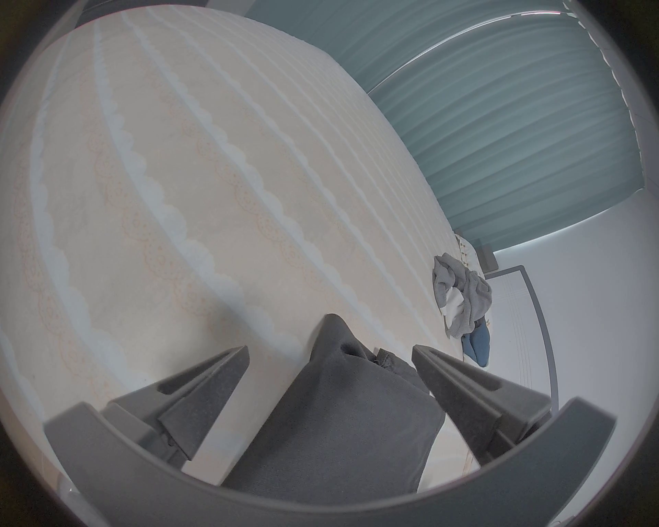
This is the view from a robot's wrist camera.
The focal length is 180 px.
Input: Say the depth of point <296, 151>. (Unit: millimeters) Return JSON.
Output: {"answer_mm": 187}
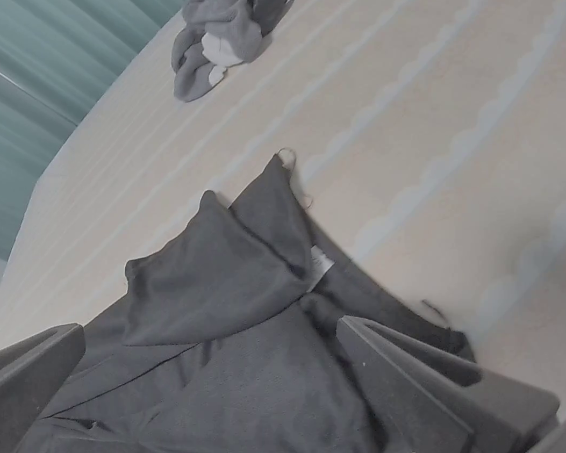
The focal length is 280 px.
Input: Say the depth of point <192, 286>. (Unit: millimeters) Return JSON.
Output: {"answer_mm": 220}
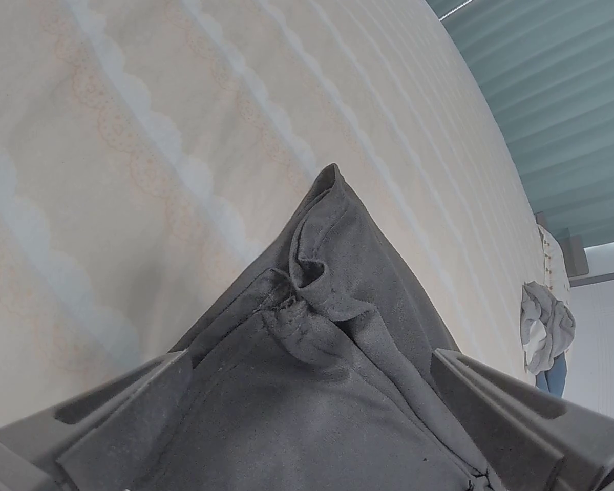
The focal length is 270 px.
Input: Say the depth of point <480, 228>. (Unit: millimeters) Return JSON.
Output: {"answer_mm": 394}
